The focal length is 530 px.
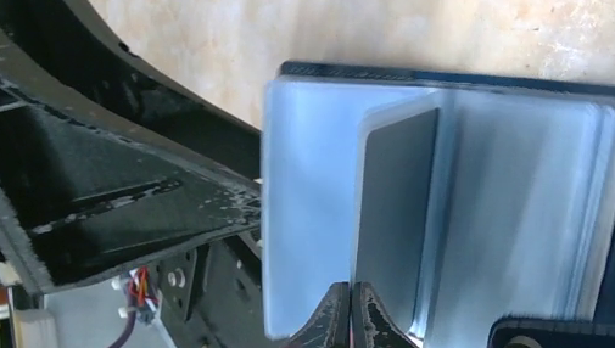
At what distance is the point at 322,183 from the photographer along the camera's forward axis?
0.188m

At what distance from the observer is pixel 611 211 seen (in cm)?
12.7

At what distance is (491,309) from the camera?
6.26 inches

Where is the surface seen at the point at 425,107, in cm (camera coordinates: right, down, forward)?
(3.7, -2.1, 16.4)

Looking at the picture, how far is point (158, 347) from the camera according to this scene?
0.431 m

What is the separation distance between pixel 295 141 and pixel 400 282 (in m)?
0.061

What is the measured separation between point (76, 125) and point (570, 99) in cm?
14.6

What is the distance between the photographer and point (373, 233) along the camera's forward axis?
148mm

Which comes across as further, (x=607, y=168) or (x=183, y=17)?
(x=183, y=17)

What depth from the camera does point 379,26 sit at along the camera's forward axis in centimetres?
21.2

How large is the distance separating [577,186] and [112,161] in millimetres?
143

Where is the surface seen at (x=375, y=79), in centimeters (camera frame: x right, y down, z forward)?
(2.6, -3.4, 19.6)

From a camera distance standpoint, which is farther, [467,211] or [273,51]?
[273,51]

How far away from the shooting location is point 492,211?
0.517 ft

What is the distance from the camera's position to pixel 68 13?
0.700 ft

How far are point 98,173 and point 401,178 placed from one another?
100mm

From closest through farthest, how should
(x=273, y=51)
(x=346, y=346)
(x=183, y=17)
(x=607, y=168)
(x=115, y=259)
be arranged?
(x=346, y=346) → (x=607, y=168) → (x=115, y=259) → (x=273, y=51) → (x=183, y=17)
